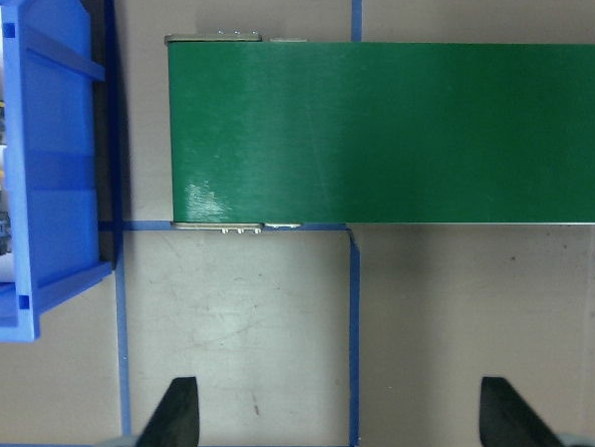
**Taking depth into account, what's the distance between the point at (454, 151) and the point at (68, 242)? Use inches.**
My estimate is 13.5 inches.

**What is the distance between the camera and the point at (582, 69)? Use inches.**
That's 15.0 inches.

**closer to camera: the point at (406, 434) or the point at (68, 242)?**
Pretty sure it's the point at (68, 242).

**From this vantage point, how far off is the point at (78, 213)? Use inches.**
The camera is 16.8 inches from the point at (78, 213).

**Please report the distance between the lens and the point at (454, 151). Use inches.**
I'd estimate 15.4 inches.

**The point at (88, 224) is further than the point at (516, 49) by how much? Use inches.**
Depth difference is 2.6 inches.

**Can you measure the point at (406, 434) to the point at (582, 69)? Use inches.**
Roughly 15.2 inches.

